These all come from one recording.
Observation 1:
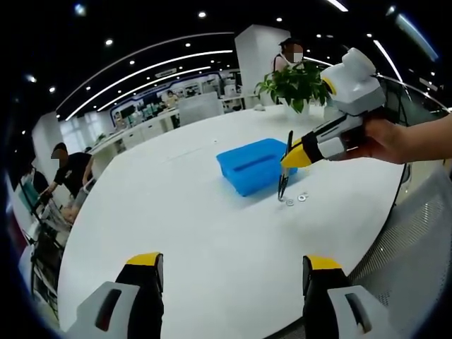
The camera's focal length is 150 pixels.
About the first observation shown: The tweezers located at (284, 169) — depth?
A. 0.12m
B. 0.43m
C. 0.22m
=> C
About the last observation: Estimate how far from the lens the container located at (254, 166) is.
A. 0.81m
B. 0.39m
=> B
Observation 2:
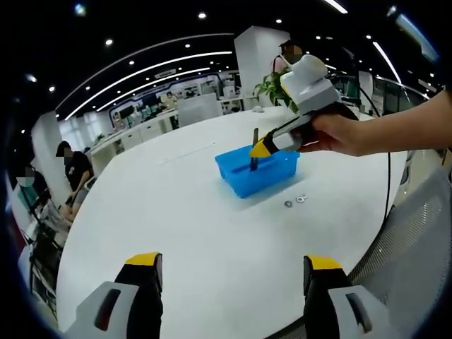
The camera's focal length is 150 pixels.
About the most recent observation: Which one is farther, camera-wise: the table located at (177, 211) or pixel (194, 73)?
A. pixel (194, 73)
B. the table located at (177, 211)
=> A
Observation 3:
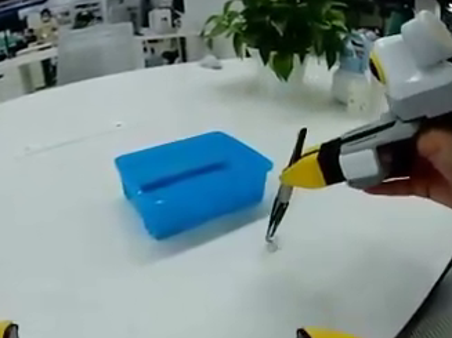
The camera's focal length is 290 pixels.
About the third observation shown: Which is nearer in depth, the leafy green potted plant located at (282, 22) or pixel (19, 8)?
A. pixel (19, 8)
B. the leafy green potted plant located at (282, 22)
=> B
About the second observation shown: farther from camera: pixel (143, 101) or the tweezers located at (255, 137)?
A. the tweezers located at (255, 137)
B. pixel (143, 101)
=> B
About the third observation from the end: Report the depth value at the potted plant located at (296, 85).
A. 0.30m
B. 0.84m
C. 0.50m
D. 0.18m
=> C
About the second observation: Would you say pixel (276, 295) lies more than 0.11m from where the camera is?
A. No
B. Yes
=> B
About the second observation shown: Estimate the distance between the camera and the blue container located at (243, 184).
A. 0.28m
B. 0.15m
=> A
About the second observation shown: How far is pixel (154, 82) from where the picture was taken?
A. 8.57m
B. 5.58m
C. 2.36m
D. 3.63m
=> D
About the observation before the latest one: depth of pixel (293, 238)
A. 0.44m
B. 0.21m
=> B
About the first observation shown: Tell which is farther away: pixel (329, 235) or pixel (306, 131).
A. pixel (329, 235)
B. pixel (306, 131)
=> B
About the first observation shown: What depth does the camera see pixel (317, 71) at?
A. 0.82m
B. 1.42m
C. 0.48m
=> C
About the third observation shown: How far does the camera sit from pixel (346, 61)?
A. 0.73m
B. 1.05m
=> A
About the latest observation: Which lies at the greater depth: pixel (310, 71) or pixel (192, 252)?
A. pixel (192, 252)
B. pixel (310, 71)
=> B
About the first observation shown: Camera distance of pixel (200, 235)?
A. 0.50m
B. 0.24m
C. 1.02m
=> B
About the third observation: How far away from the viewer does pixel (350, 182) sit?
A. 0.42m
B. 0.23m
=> B
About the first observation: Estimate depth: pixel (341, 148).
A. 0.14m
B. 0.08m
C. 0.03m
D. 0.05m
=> A
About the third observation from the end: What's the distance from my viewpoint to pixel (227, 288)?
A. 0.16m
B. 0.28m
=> A
